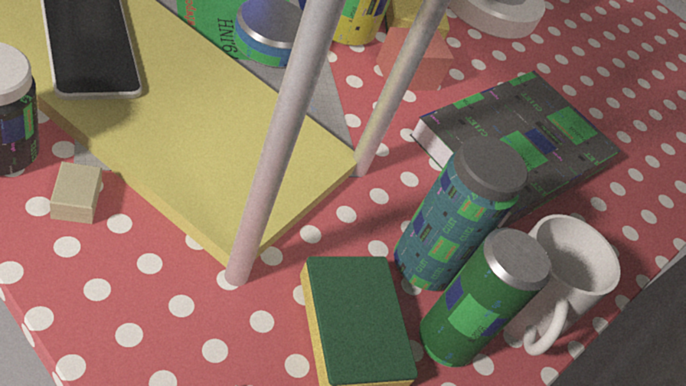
Distance between the spot at pixel (289, 40) and the block @ (76, 193) please
Answer:
28.5 centimeters
For this image, determine the depth of the block @ (76, 193).
Answer:
53.7 centimeters
How far is the mug @ (574, 266) to the can @ (267, 31)?
Answer:
38.9 centimeters
Is the can @ (267, 31) nearer to the camera than the mug @ (574, 266), or the other way round?
Answer:
the mug
What's the z-distance of the spot at pixel (351, 263) from the camera?
Answer:
56.7 centimeters
Checking: how far is the spot at pixel (64, 7) from my camera right now?
Answer:
66.2 centimeters
